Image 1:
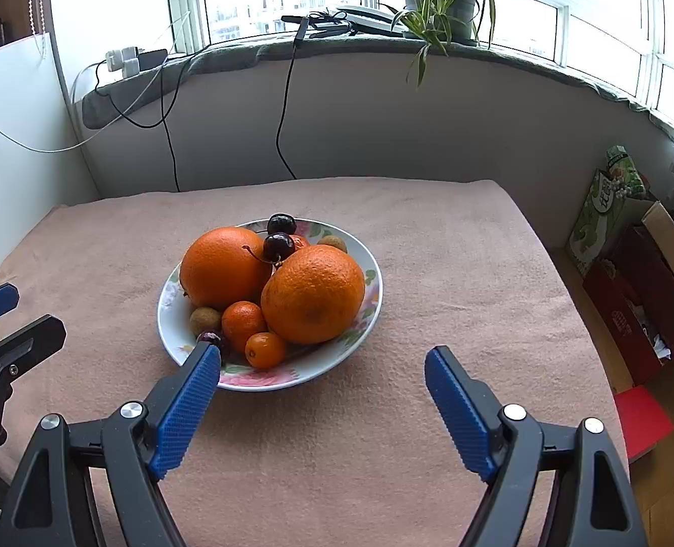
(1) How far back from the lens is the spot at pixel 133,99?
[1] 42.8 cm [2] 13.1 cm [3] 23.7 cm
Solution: 1
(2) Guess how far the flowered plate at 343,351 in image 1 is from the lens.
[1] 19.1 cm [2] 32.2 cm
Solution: 1
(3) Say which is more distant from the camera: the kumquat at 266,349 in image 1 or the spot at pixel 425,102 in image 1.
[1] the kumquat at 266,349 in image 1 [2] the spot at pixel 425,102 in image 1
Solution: 2
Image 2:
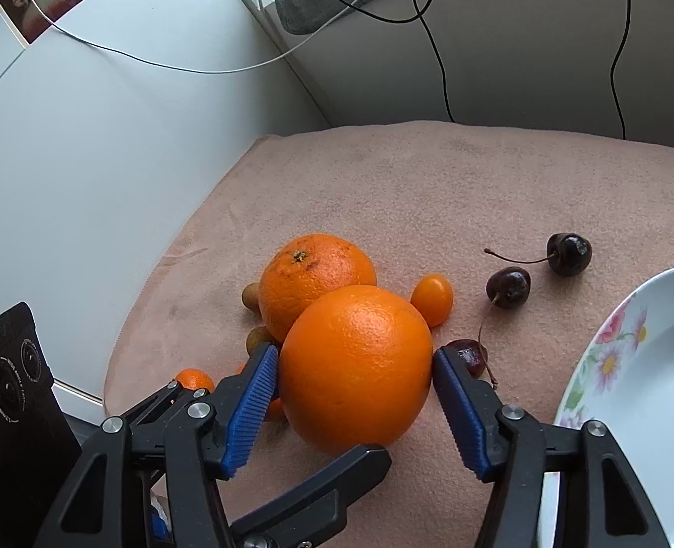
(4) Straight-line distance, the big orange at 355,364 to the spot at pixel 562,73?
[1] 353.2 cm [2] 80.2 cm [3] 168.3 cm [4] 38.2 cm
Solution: 4
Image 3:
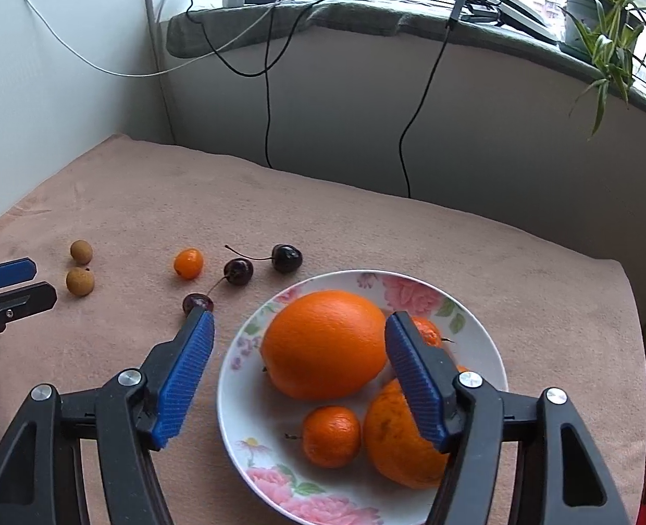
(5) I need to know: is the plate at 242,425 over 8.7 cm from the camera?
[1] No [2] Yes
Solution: 2
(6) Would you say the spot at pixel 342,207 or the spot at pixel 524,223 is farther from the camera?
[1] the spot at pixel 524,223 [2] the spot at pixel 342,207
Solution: 1
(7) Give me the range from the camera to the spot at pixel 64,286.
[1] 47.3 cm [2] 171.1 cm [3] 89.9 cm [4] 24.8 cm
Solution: 4
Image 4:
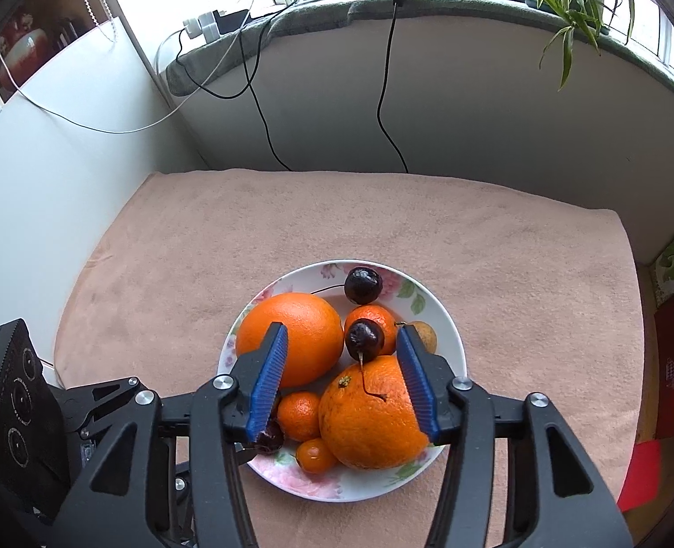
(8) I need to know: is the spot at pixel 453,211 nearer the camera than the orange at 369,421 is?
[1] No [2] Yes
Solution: 1
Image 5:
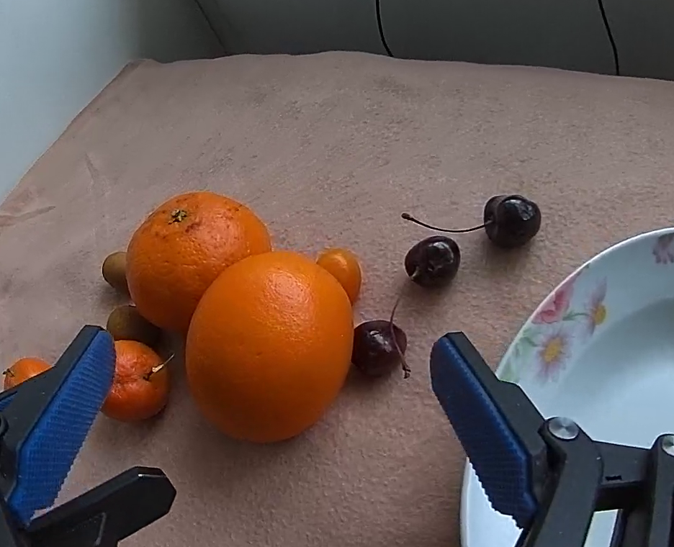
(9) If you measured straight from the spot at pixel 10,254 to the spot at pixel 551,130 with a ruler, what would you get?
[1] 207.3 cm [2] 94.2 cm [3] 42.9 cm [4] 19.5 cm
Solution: 3
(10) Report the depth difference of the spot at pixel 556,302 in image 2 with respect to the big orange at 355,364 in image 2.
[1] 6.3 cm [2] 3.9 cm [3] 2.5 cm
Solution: 2
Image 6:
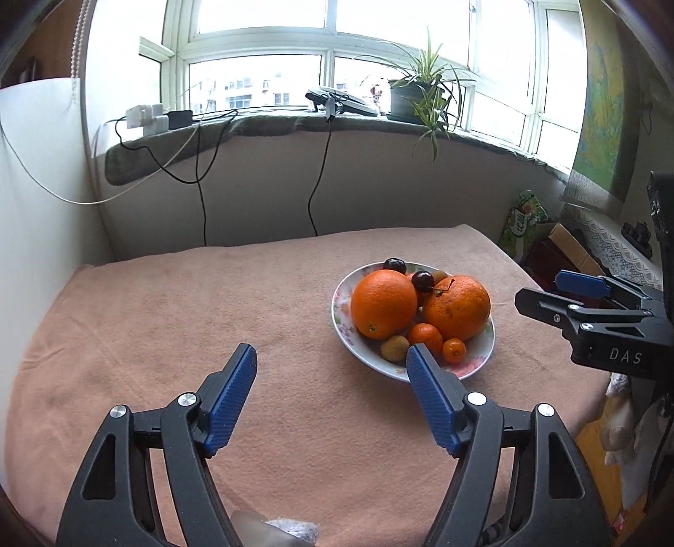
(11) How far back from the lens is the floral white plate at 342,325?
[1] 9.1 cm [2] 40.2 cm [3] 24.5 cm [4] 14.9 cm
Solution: 3
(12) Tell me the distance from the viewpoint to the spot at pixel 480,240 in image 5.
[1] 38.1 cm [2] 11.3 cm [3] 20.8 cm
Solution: 3
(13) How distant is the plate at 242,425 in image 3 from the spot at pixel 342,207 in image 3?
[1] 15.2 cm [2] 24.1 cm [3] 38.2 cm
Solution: 2
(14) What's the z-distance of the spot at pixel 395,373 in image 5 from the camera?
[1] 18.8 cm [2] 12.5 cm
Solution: 1
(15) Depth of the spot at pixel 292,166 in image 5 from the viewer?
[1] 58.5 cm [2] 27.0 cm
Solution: 2
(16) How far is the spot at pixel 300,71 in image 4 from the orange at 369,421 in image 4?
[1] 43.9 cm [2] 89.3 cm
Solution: 1
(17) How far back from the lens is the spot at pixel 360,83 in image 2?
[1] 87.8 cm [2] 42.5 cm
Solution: 2
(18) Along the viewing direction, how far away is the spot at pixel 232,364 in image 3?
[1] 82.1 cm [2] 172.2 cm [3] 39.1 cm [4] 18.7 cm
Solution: 4
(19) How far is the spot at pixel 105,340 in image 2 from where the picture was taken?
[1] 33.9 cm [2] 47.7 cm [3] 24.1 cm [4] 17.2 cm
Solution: 1
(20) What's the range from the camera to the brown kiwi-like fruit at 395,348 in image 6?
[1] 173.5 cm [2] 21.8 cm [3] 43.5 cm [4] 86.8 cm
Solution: 2
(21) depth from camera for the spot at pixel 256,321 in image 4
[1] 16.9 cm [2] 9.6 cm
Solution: 1
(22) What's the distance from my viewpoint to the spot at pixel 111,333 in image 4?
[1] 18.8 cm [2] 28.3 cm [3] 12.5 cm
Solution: 2
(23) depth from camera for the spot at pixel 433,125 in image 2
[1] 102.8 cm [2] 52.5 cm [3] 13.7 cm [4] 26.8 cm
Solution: 4
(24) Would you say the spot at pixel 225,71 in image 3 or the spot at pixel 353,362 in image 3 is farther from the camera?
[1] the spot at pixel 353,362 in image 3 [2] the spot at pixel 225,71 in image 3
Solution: 2
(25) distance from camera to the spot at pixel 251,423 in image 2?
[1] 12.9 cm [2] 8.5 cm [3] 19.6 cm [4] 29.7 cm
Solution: 2
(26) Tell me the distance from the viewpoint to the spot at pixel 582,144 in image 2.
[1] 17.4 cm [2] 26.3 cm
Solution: 1
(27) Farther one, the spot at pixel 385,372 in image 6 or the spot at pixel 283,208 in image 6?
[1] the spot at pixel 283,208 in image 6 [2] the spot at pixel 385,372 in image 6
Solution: 1
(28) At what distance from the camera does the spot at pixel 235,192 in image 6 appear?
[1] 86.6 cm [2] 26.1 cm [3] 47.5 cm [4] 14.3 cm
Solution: 3
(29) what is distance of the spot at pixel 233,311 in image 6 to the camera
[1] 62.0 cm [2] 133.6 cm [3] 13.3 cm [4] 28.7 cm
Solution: 4
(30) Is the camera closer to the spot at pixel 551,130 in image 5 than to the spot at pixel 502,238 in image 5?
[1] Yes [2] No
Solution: 2
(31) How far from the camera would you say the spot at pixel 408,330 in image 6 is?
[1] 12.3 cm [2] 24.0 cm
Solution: 2
